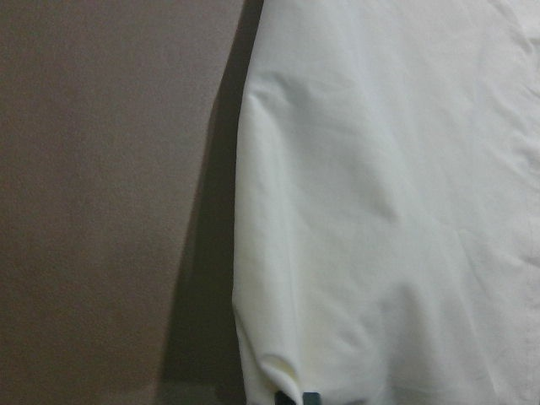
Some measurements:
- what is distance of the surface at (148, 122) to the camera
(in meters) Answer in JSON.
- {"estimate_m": 0.167}
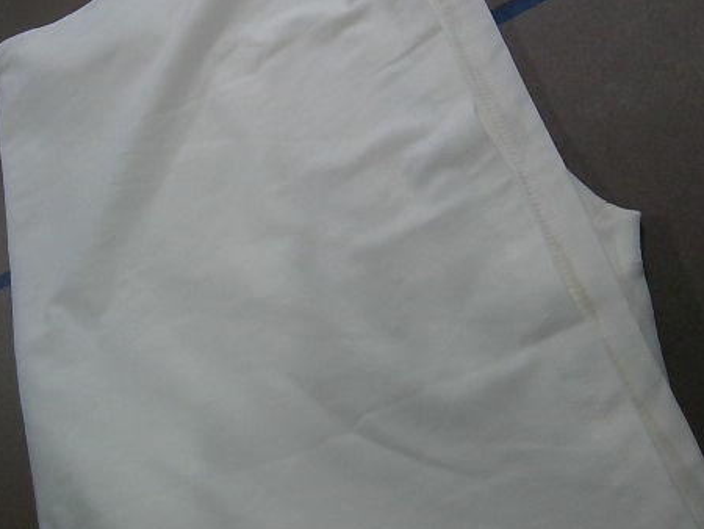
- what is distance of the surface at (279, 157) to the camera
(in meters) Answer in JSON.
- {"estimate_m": 0.388}
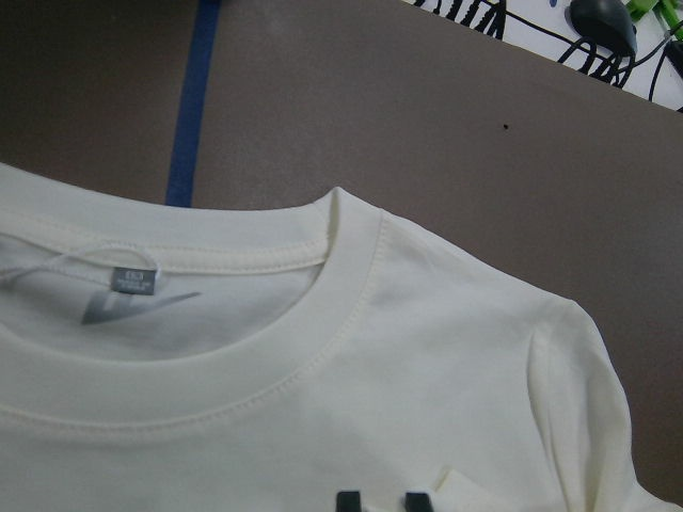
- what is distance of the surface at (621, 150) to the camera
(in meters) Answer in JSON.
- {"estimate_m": 0.356}
